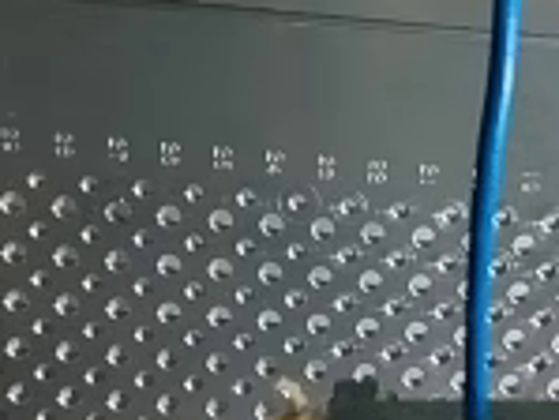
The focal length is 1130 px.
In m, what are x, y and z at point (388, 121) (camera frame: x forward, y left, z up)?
(0.436, -0.041, 0.034)

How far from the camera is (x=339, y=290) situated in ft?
1.494

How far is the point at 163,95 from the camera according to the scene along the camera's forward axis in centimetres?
44.9

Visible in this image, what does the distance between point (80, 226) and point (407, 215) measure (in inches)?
5.04

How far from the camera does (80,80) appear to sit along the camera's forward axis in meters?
0.453

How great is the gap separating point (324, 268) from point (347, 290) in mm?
13

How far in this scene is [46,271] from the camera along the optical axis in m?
0.473

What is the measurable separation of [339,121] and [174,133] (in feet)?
0.208

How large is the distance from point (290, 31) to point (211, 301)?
0.112 m

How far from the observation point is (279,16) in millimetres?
436

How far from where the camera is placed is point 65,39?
45.0cm

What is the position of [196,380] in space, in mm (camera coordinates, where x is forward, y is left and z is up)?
(477, 34, -71)

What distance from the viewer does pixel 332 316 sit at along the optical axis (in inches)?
18.04

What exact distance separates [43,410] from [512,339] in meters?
0.196

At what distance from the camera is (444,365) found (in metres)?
0.455

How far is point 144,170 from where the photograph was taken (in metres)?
0.457

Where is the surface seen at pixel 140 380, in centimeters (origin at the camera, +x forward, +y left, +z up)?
(47.9, 5.6, -7.1)
